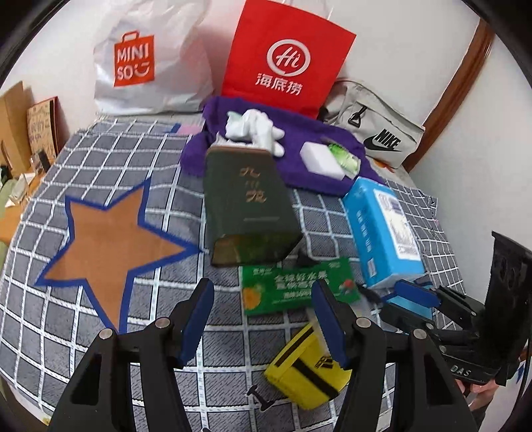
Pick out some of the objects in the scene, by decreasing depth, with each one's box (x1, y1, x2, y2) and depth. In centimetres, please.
- white nike bag: [322, 80, 425, 168]; 42.4 cm
- purple cloth: [180, 96, 384, 196]; 40.8 cm
- green snack packet: [328, 141, 361, 179]; 35.6 cm
- white plush toy: [225, 109, 285, 157]; 27.3 cm
- blue carton: [343, 177, 425, 288]; 22.3 cm
- green snack packet: [242, 258, 359, 315]; 19.3 cm
- dark green box: [204, 146, 302, 267]; 16.8 cm
- yellow pouch: [265, 324, 351, 410]; 15.0 cm

